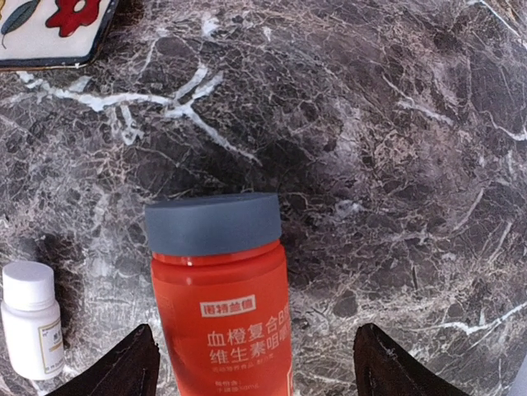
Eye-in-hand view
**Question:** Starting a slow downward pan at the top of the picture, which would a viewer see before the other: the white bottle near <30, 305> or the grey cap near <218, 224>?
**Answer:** the grey cap

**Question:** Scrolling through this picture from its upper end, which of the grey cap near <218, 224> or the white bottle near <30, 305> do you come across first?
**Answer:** the grey cap

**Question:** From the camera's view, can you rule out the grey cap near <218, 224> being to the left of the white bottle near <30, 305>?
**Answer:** yes

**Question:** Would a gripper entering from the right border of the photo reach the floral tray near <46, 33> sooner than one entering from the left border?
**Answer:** no

